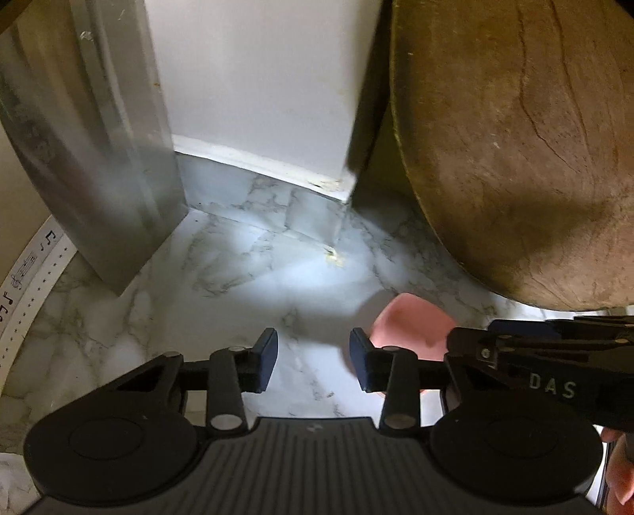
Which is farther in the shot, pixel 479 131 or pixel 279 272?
pixel 279 272

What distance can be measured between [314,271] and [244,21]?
0.17 m

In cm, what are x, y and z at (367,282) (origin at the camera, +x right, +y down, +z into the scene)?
(3.9, 1.4, 21.3)

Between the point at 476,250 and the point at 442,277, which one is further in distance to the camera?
the point at 442,277

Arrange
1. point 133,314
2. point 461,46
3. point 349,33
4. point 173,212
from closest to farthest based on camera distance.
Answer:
point 461,46 < point 349,33 < point 133,314 < point 173,212

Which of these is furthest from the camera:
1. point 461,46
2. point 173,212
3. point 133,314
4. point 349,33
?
point 173,212

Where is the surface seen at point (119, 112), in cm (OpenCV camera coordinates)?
(-10.6, -8.2, 12.1)

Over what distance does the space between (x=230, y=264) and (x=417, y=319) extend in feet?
0.43

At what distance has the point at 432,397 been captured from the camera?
6.68 inches

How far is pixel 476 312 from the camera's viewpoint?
210 mm

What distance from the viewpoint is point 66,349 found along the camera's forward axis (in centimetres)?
14.1

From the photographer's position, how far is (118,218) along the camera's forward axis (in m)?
0.15

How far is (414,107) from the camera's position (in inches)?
4.44

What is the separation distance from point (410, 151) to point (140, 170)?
15.9 cm

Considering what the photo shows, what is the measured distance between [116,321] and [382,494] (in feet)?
0.64

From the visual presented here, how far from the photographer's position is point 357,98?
0.439ft

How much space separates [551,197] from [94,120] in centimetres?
25.1

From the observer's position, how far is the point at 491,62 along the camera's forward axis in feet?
0.27

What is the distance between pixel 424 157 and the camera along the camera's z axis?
134 millimetres

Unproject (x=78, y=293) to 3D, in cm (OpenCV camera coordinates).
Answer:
(-15.3, 1.9, 14.7)

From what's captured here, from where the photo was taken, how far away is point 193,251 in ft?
0.68

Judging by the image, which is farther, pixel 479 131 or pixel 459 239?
pixel 459 239

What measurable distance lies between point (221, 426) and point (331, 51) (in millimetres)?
153
